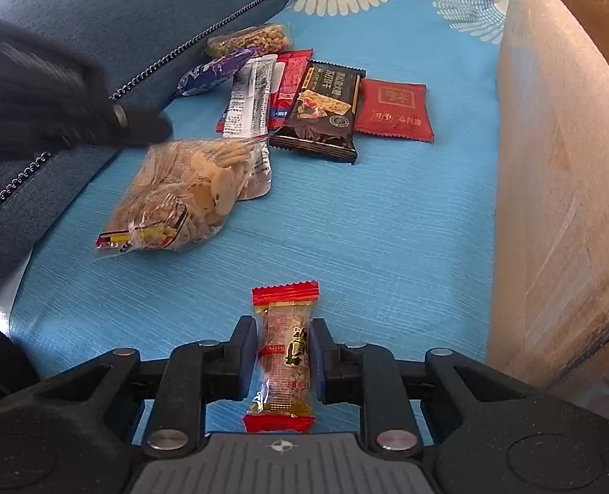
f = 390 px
Could you work out the distance between the cracker bag at (188,194) and the red-ended candy bar at (282,357)? No need to be exact.
11 cm
The carton at (562,136) or the blue sheet at (390,225): which one is nearer the camera?
The carton
Give me the depth of the red-ended candy bar at (282,357). No need to be exact.
13 cm
Kindly provide the distance between the spot at pixel (435,372) and the carton at (562,136). No need to be exact.
9 cm
What's the depth to the cracker bag at (188,194)? No need to be exact.
20 cm
In terms of depth, which comes first from the camera: the spot at pixel (348,418) or the spot at pixel (54,13)?
The spot at pixel (348,418)
